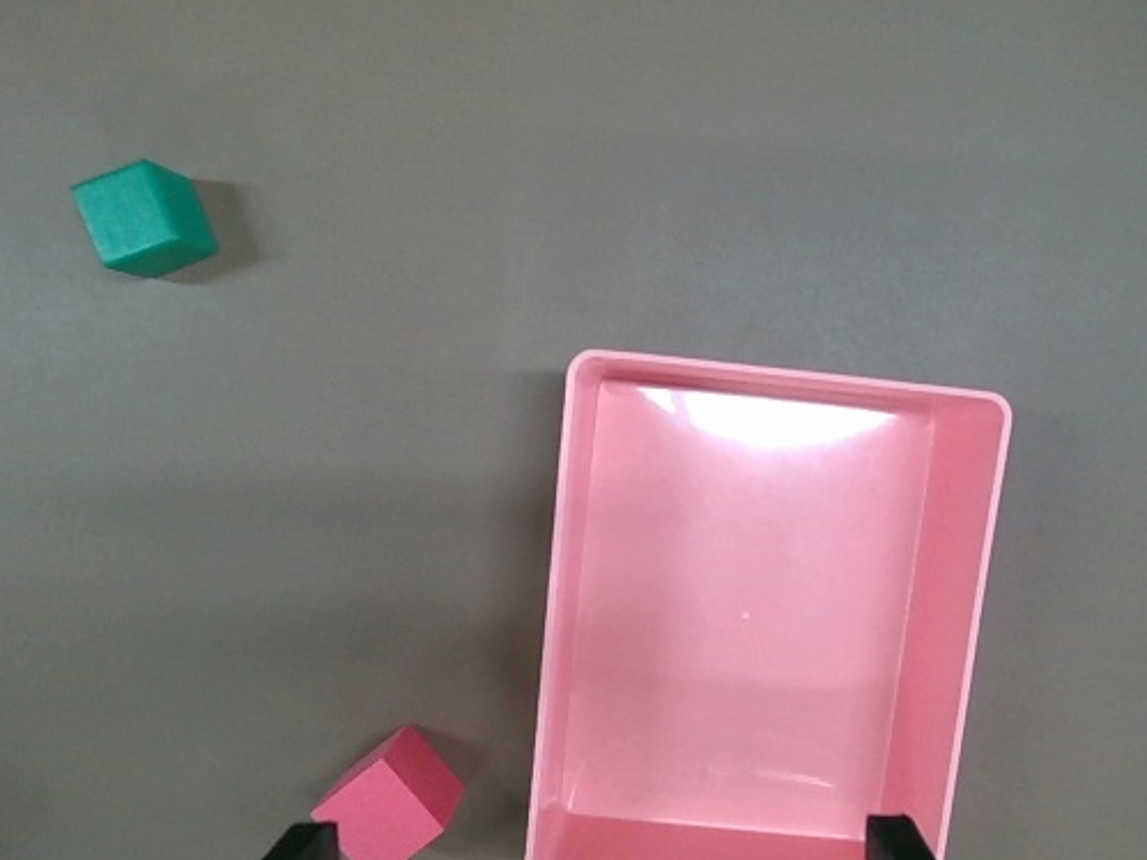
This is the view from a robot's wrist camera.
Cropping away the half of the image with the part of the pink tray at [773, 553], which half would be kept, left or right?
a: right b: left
b
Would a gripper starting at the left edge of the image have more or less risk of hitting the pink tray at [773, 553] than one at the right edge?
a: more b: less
b
